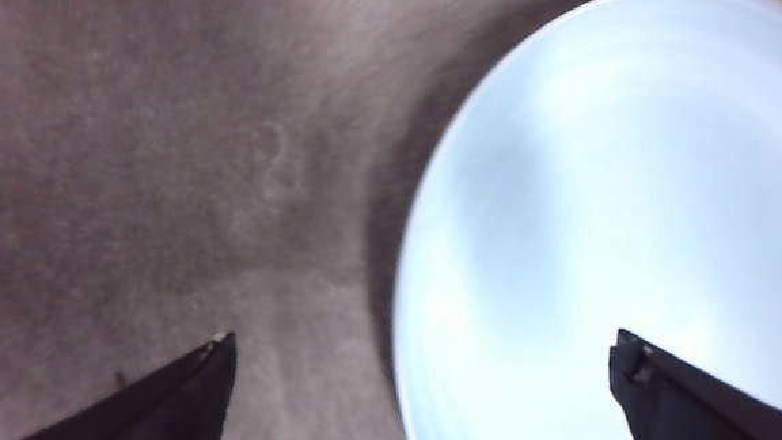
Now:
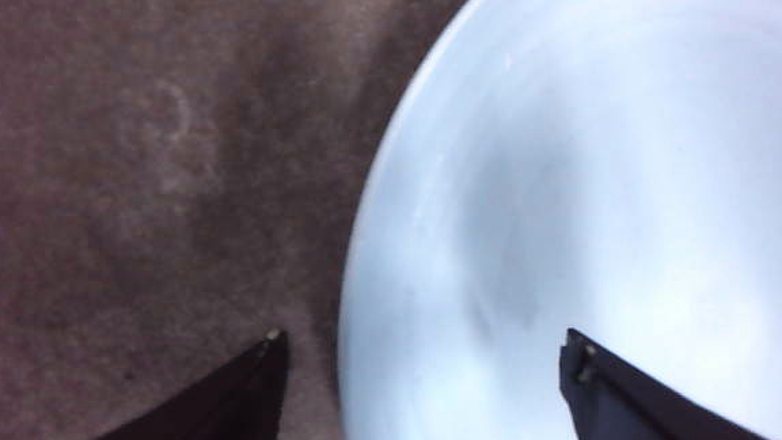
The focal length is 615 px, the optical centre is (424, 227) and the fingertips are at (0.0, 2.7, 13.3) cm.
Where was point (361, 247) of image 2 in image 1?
[407, 244]
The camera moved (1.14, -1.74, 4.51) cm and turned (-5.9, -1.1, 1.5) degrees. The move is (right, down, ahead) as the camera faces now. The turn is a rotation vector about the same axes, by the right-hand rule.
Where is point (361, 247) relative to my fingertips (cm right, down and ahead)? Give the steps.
Match in image 1: (407, 244)
Lens distortion: small
Corrected for the turn = (407, 244) rotated by (5.9, 1.1, -1.5) degrees = (418, 181)
Disparity in y = 181 - 247 = -66 px
Pixels from centre = 181 - 227 = -46 px
Depth = (focal length × move down - pixels from centre × move ahead) / disparity = (615 × (-1.74) - (-46) × 4.51) / (-66) = (-1070.1 - (-207.46)) / (-66) = -862.64 / (-66) = 13.1 cm
Right of the camera = (x - centre x) × depth / focal length = (361 - 424) × 13.1 / 615 = -1.3 cm
Down from the camera = (y - centre y) × depth / focal length = (247 - 227) × 13.1 / 615 = 0.4 cm
From the fingertips = (right, down, depth) - fingertips = (-1.3, 0.4, 13.1) - (0.0, 2.7, 13.3) = (-1.3, -2.3, -0.2) cm
Would closing now pinch that exact spot? no
